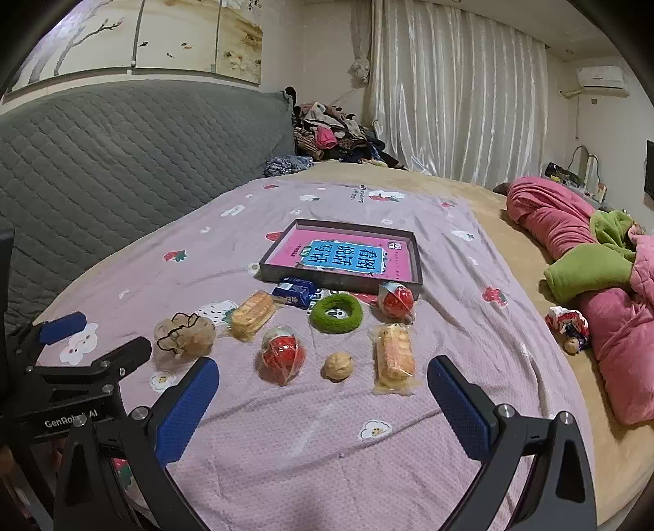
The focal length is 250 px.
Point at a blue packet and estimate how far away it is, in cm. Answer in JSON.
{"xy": [296, 292], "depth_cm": 40.6}
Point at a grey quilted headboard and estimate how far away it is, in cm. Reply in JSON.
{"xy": [212, 131], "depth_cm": 87.7}
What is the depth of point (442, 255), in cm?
54.3
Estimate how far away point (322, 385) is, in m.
0.272
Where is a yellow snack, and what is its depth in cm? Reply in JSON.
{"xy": [250, 316], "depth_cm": 34.1}
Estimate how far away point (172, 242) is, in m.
0.564
